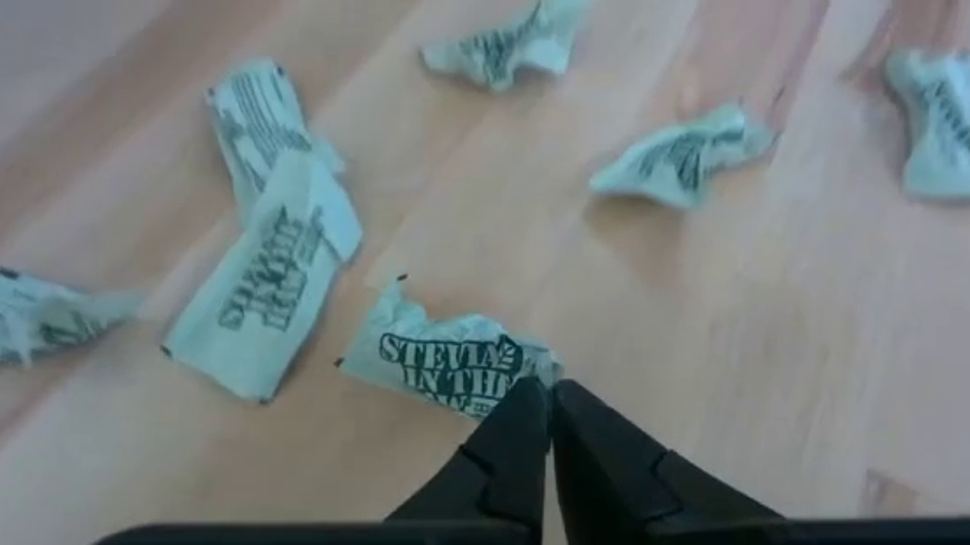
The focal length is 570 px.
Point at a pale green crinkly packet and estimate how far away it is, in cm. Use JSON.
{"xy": [456, 360], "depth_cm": 12.9}
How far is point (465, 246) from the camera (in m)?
0.153
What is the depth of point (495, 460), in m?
0.074
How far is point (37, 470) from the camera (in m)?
0.122
